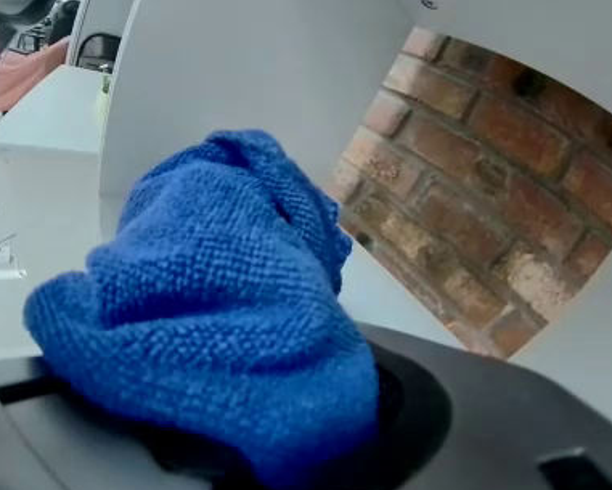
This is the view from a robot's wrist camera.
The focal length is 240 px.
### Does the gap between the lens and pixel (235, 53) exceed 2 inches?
yes

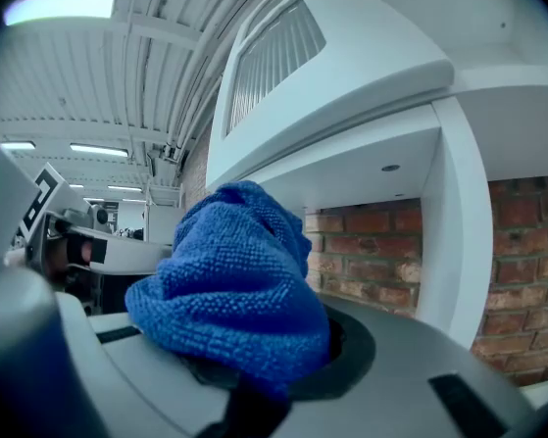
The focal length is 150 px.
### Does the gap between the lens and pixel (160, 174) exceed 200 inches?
no

